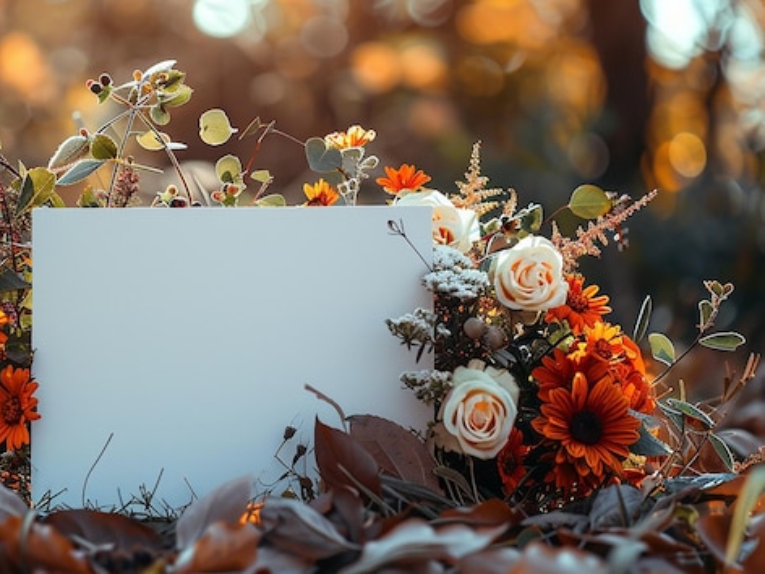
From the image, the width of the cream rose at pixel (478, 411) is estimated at six centimetres.
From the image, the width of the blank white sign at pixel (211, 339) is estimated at twenty-seven centimetres.
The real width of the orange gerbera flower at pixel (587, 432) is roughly seven centimetres.
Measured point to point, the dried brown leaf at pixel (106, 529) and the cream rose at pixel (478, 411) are twenty-seven centimetres apart.
